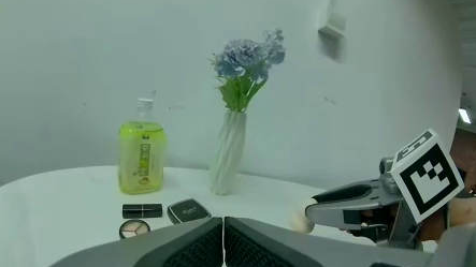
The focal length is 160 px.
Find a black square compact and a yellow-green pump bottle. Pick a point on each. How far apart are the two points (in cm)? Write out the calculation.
Black square compact: at (188, 211), depth ≈ 29.5 cm
Yellow-green pump bottle: at (142, 157), depth ≈ 30.8 cm
Offset across the image ≈ 14.2 cm
Depth offset = 30.8 − 29.5 = 1.3 cm
Total distance = √(offset across the image² + depth offset²) = √(14.2² + 1.3²) = 14.3 cm
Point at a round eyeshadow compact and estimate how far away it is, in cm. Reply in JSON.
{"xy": [134, 230], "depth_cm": 22.2}
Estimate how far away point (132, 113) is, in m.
0.472
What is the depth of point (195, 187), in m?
0.416
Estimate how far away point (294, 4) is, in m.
0.423
